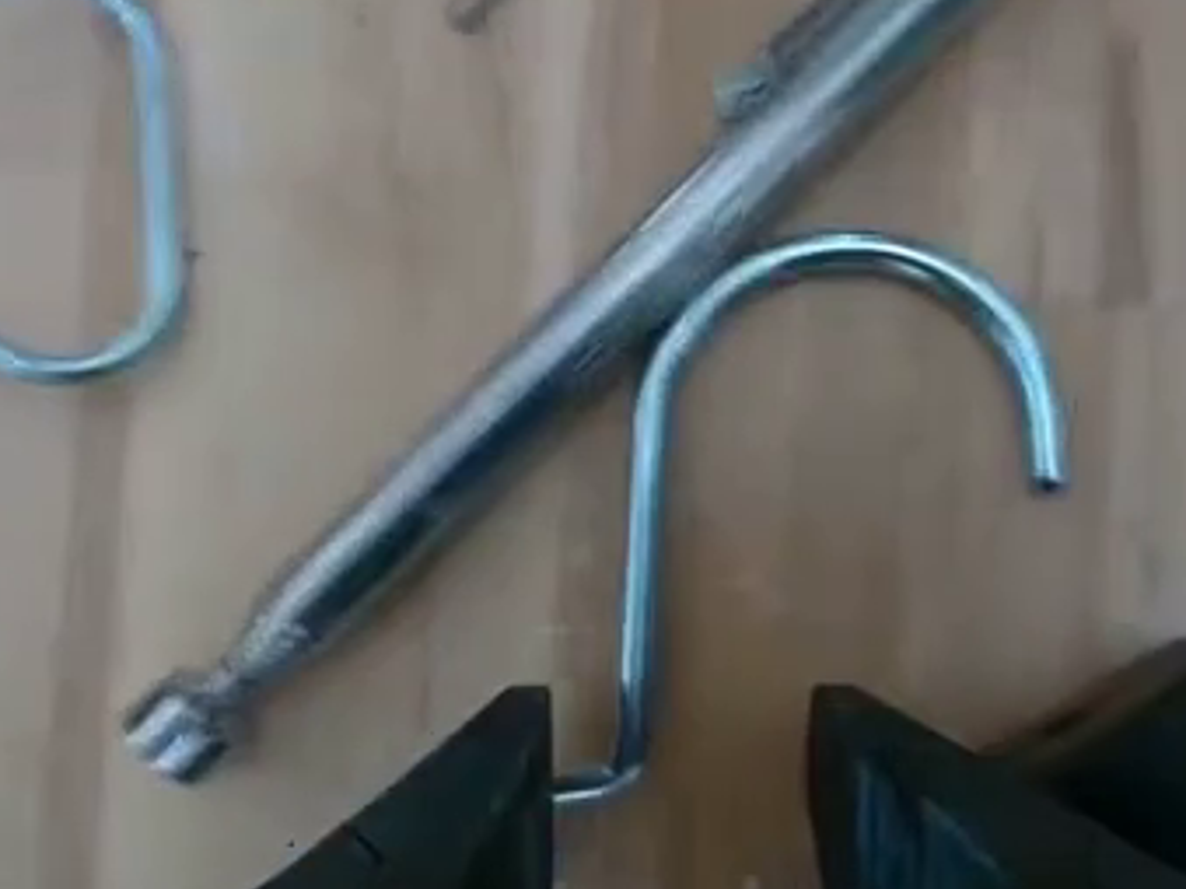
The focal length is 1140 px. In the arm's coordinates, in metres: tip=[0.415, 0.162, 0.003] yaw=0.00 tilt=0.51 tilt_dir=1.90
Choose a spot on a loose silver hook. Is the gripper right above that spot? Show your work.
Loose silver hook: pixel (659, 495)
Spot straight below the gripper: (694, 722)
Error right in the image ≈ -0.003 m
Error up in the image ≈ 0.022 m
Image right, in the arm's axes = (cos(yaw), sin(yaw)) = (cos(0.00), sin(0.00)) = (1.000, 0.000)
Image up, in the arm's axes = (-sin(yaw), cos(yaw)) = (0.000, 1.000)
Move = error right · image right + error up · image up = -0.003 · (1.000, 0.000) + 0.022 · (0.000, 1.000) = (-0.003, 0.022) m
New position = tip + move = (0.415, 0.162) + (-0.003, 0.022) = (0.412, 0.184) m
Length of the move = √((-0.003)² + 0.022²) = 0.022 m
Lined up (within 0.02 m)? 0.022 ≥ 0.02, so no
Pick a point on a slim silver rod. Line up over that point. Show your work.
Slim silver rod: pixel (610, 313)
Spot straight below the gripper: (694, 722)
Error right in the image ≈ -0.007 m
Error up in the image ≈ 0.040 m
Image right, in the arm's axes = (cos(yaw), sin(yaw)) = (cos(0.00), sin(0.00)) = (1.000, 0.000)
Image up, in the arm's axes = (-sin(yaw), cos(yaw)) = (0.000, 1.000)
Move = error right · image right + error up · image up = -0.007 · (1.000, 0.000) + 0.040 · (0.000, 1.000) = (-0.007, 0.040) m
New position = tip + move = (0.415, 0.162) + (-0.007, 0.040) = (0.408, 0.202) m
Length of the move = √((-0.007)² + 0.040²) = 0.041 m
Lined up before moving (within 0.02 m)? 0.041 ≥ 0.02, so no
